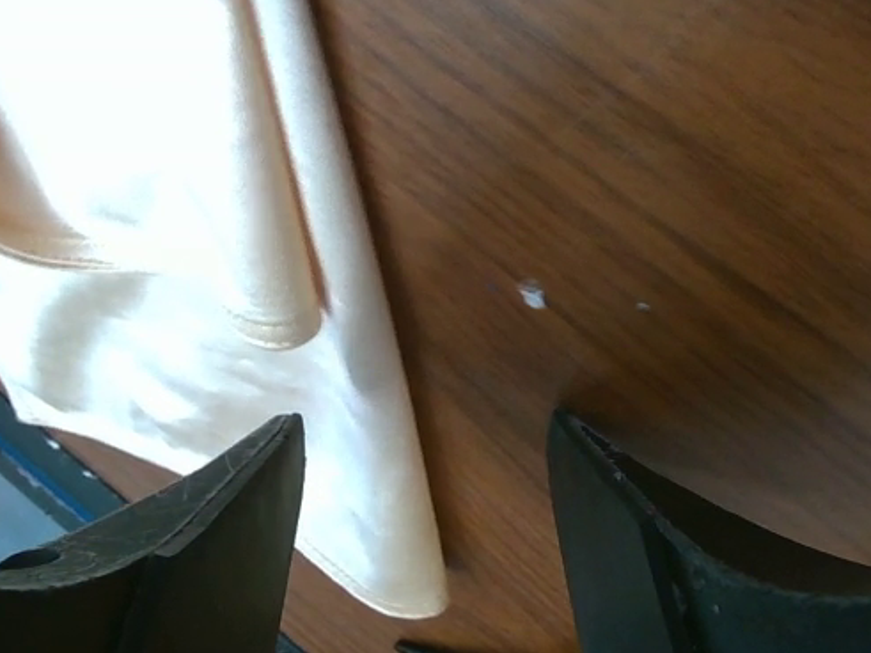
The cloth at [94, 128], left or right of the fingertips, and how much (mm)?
79 millimetres to the left, roughly.
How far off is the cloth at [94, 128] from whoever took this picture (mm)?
The cloth at [94, 128] sits about 166 millimetres away.
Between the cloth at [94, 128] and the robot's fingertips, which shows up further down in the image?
In the image, the robot's fingertips appear further down.
